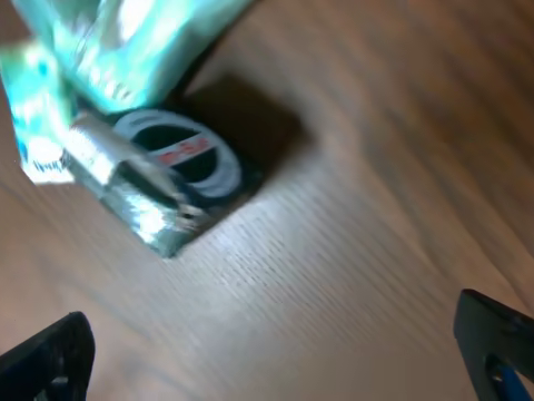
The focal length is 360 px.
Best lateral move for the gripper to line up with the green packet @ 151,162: left.
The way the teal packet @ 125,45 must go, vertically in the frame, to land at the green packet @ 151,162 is down.
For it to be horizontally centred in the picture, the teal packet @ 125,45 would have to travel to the right.
